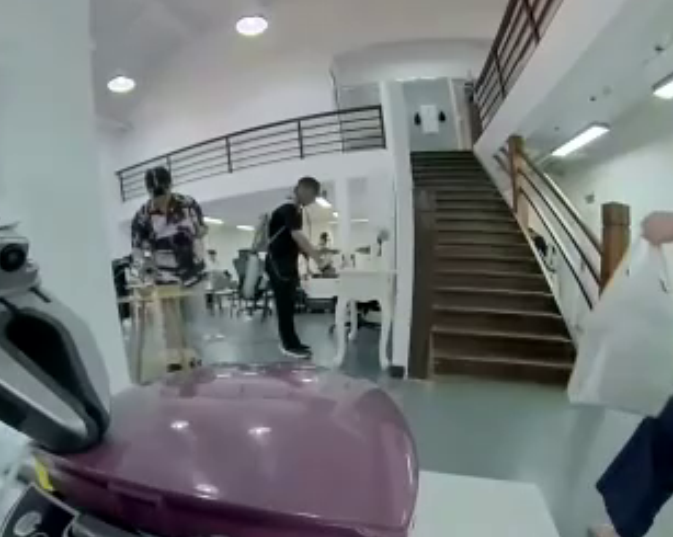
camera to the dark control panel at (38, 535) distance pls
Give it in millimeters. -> It's 81 millimeters away.
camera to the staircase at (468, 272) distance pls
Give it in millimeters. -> It's 3378 millimeters away.
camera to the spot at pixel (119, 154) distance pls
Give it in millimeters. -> It's 6907 millimeters away.
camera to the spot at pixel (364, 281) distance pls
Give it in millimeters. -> It's 2705 millimeters away.
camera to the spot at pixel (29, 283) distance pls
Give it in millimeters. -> It's 155 millimeters away.
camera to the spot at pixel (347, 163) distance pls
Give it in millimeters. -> It's 6509 millimeters away.
